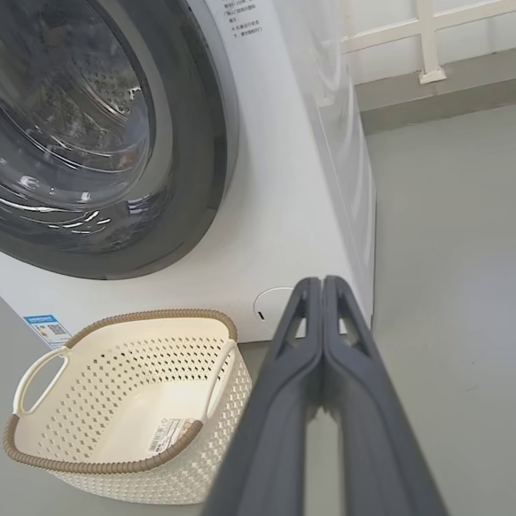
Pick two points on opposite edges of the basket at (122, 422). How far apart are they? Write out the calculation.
Physical size ≈ 23.0 cm
Endpoints: (99, 494), (159, 311)
Apparent size = √((159 - 99)² + (494 - 311)²) = 193 px
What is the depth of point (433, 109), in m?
1.168
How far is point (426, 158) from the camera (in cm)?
103.1
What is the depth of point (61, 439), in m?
0.577
